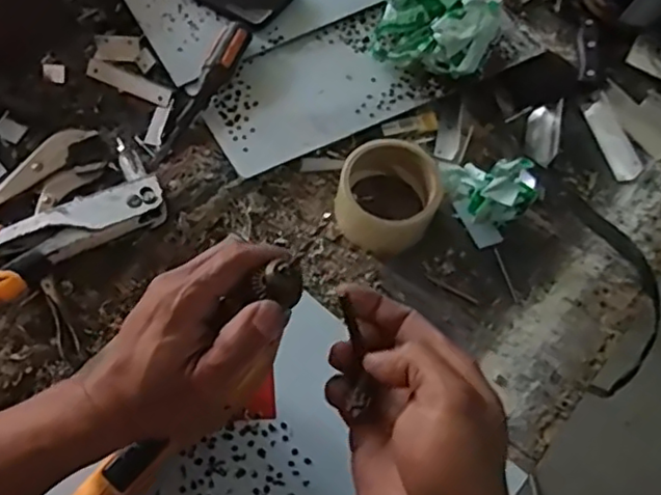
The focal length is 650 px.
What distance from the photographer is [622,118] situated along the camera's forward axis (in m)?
0.680

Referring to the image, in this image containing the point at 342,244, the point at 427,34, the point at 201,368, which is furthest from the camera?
the point at 427,34

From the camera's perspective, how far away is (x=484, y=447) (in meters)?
0.305

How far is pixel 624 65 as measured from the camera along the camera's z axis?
2.338ft

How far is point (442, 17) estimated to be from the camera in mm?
630

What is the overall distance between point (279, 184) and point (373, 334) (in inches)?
10.61

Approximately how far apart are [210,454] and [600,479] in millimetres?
1186

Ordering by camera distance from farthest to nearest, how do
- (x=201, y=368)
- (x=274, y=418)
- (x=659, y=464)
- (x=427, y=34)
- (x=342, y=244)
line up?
(x=659, y=464), (x=427, y=34), (x=342, y=244), (x=274, y=418), (x=201, y=368)

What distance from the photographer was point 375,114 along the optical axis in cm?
63.0

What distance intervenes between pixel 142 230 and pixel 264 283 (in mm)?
234

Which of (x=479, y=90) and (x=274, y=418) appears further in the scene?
(x=479, y=90)

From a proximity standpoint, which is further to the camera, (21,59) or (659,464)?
(659,464)

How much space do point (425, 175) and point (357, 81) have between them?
0.140 m

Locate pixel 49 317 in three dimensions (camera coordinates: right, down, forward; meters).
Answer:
(-0.228, 0.056, 0.504)

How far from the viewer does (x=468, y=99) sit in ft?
2.204

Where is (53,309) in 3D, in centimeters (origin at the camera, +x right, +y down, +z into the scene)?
(-22.4, 5.0, 50.5)

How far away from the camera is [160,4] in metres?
0.671

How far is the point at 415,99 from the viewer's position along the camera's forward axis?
0.645 meters

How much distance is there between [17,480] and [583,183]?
537 mm

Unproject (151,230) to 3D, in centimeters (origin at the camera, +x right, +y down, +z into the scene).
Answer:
(-15.5, -1.4, 54.4)

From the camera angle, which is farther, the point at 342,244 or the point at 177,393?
the point at 342,244

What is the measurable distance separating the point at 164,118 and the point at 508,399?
39.1 cm

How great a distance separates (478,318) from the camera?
1.833ft
